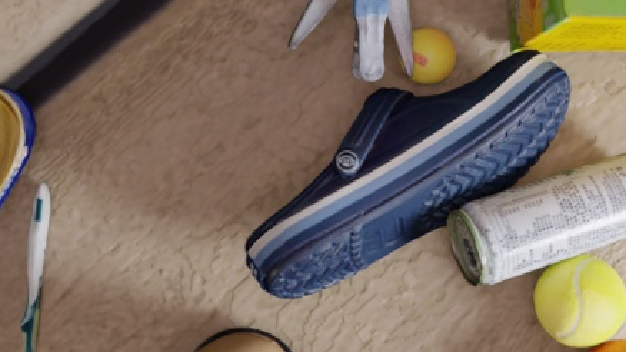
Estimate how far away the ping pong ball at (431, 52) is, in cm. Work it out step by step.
Edge pixels: (433, 27), (433, 84)
Real span ≈ 4.1 cm
Span in pixels = 84 − 27 = 57 px
Focal length ≈ 1310 px
Depth = focal length × real span ÷ span in pixels = 1310 × 4.1 ÷ 57 = 94.2 cm
